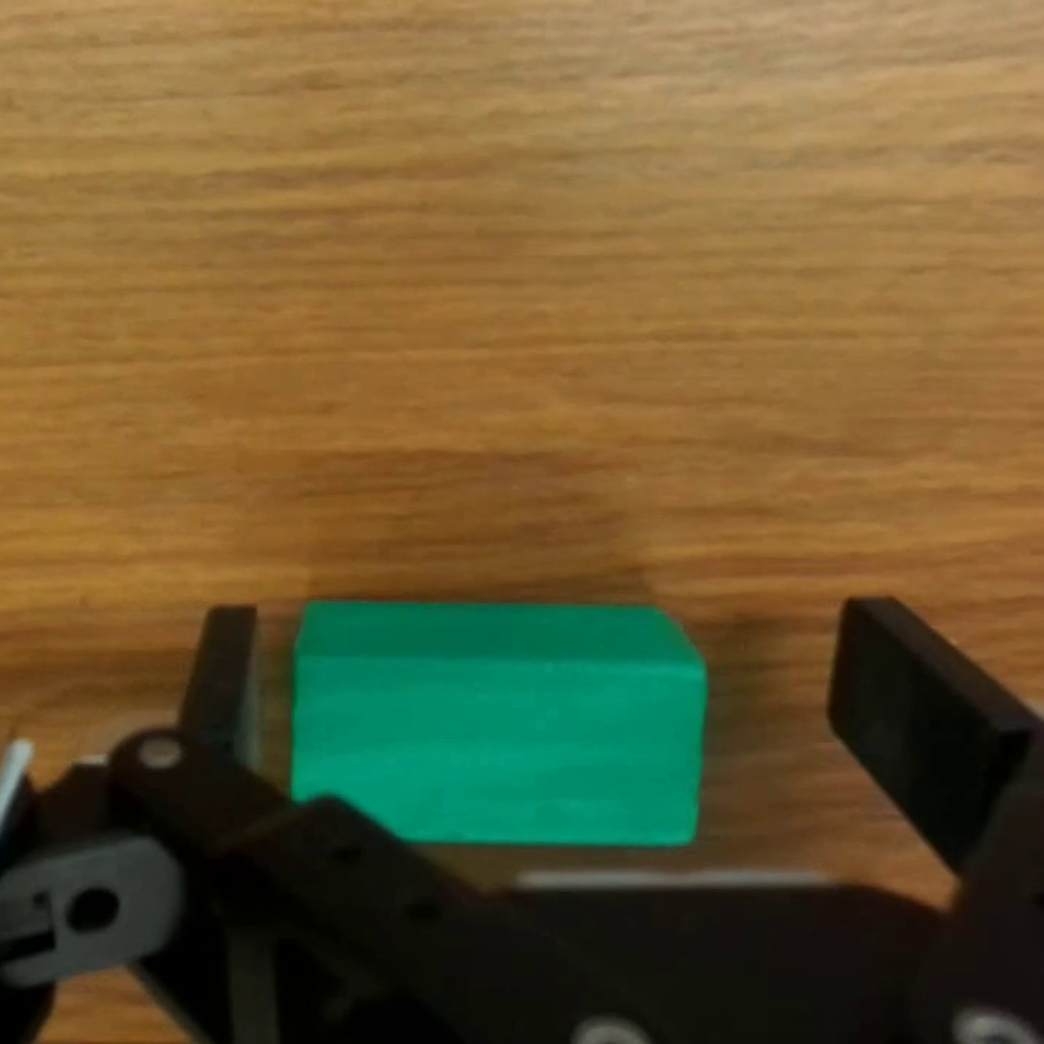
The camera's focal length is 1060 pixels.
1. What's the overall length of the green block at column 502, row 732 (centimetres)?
I'd say 6.1 cm.
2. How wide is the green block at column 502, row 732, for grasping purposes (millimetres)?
It's about 39 mm across.
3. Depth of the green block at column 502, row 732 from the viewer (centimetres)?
It's 16.0 cm away.
